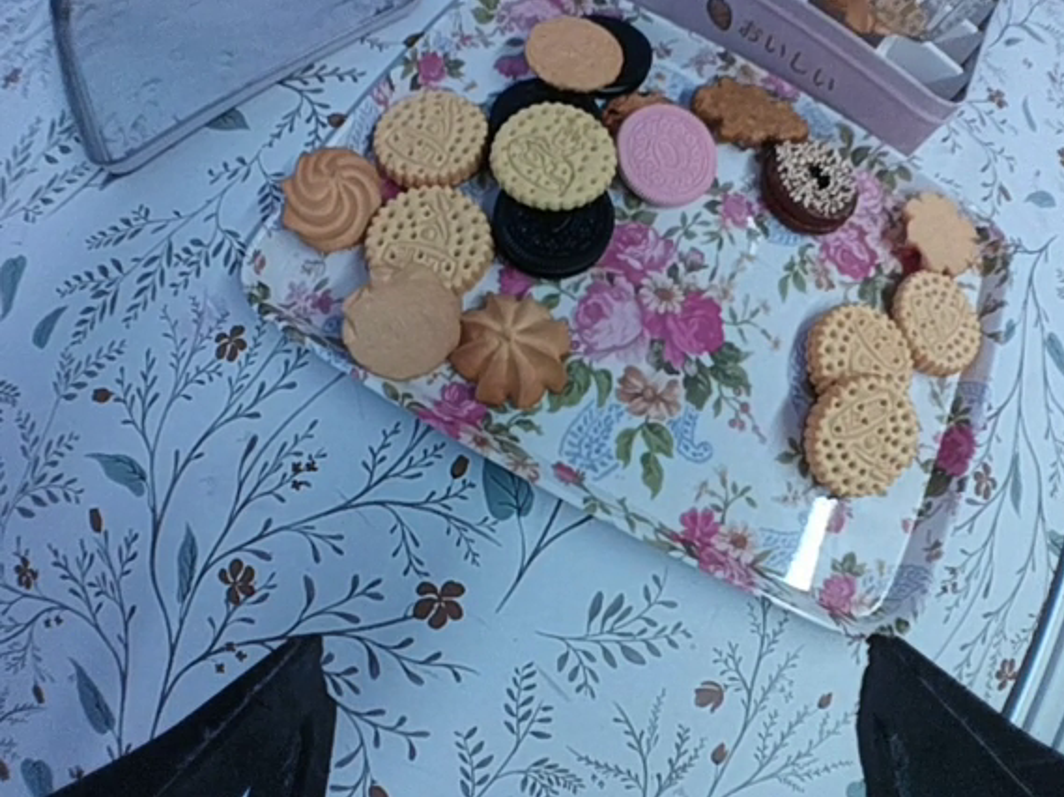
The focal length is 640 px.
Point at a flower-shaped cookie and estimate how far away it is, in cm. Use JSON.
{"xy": [513, 348], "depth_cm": 21.9}
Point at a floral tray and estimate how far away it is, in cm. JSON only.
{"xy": [670, 433], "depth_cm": 23.3}
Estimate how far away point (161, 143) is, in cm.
22.9
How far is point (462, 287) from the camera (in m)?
0.23
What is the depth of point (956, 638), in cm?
22.9
